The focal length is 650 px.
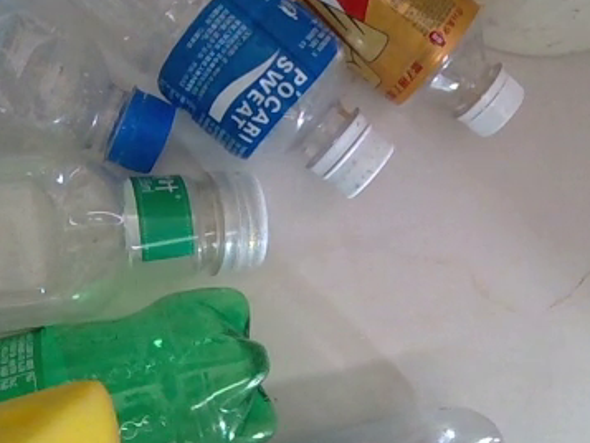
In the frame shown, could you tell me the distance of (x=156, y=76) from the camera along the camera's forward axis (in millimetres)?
248

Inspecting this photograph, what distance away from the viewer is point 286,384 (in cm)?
28.0

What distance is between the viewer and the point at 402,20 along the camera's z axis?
0.839 ft

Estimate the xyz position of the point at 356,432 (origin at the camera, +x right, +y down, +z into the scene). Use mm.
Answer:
(27, 90, 283)

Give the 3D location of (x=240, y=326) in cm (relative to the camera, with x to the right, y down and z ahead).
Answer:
(-1.9, 3.7, 23.8)

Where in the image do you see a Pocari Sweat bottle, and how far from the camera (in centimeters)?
[250, 75], 23.3 centimeters

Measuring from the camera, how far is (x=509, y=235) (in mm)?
314

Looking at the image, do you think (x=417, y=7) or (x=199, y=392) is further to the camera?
(x=417, y=7)

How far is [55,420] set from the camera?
0.084m

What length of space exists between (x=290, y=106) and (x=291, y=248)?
0.074 meters

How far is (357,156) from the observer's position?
0.254 metres

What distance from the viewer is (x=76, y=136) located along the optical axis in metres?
0.239

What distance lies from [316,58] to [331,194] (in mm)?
77

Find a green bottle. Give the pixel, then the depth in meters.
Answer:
(176,376), 0.219 meters

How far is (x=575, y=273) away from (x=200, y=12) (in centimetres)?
22.1

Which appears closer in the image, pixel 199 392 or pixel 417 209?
pixel 199 392

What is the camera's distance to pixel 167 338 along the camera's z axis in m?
0.224

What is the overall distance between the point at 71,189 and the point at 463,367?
186mm

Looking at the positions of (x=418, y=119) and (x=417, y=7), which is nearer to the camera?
(x=417, y=7)
